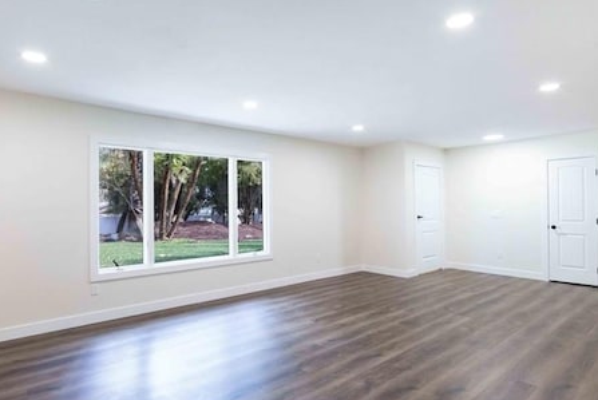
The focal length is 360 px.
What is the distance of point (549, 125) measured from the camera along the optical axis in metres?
5.54

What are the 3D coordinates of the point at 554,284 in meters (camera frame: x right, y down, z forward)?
(4.11, 1.36, 6.17)

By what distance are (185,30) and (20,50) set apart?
137 cm

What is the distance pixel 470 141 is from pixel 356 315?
13.9 feet

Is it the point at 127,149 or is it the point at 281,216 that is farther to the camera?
the point at 281,216

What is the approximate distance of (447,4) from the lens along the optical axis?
2.19m

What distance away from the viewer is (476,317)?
438cm

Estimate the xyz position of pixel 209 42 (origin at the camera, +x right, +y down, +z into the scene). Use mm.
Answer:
(-664, -1156, 2577)

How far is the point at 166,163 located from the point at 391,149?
13.7 ft

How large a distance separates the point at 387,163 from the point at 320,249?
2.09 metres

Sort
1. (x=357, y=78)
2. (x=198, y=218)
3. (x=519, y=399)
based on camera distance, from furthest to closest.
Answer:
(x=198, y=218) → (x=357, y=78) → (x=519, y=399)

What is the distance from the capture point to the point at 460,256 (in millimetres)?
7545

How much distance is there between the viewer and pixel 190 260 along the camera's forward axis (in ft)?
16.2

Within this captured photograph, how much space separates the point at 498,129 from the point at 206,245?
15.7 feet

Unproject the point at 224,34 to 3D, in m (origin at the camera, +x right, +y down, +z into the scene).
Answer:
(-0.53, -1.16, 2.46)

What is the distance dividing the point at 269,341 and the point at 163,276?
187cm

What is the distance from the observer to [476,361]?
317 cm

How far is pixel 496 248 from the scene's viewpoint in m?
7.04

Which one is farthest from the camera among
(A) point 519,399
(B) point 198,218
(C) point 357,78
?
(B) point 198,218

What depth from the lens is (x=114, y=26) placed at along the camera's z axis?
230 cm

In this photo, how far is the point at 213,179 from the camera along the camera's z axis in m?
5.39

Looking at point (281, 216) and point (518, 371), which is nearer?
point (518, 371)
